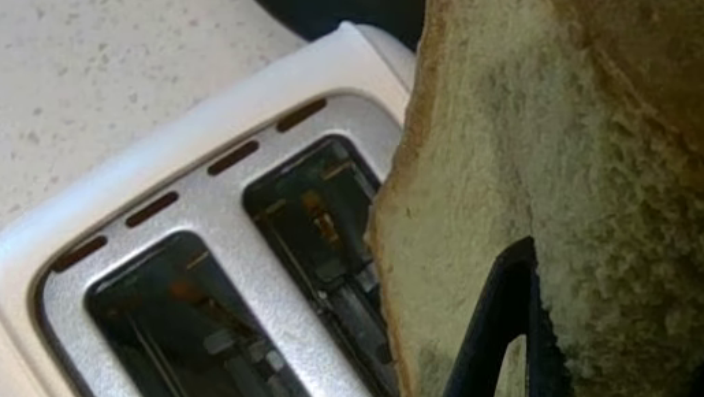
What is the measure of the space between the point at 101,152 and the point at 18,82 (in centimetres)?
4.6

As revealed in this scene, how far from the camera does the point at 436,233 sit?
13.9 centimetres

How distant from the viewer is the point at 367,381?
191 millimetres

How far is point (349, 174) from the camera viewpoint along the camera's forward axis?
202 millimetres

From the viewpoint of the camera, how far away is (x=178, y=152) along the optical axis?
0.210 meters

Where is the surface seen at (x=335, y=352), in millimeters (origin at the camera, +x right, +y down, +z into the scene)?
(-3, 33, 192)

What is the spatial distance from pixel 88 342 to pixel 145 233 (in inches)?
1.03

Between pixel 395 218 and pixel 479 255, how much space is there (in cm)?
2.7

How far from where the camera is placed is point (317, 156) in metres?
0.205

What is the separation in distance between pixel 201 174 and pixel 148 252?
21 millimetres

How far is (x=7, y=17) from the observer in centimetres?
40.6

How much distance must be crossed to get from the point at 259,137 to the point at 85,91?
0.205 meters

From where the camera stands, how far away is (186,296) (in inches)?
7.90

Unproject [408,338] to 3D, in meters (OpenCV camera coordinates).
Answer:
(0.010, 0.025, 0.155)

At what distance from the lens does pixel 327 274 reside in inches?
7.79

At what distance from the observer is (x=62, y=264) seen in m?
0.204

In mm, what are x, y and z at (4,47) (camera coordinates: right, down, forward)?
(-137, -59, 402)
